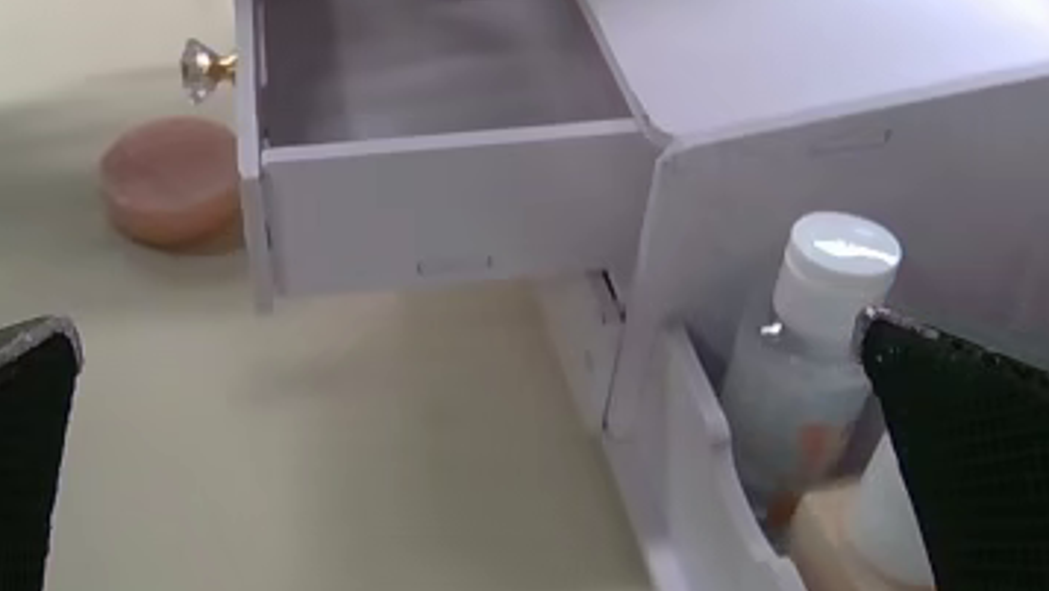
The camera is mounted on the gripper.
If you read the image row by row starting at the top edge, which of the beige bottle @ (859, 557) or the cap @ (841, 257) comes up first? the cap
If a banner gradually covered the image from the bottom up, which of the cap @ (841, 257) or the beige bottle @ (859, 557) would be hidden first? the beige bottle
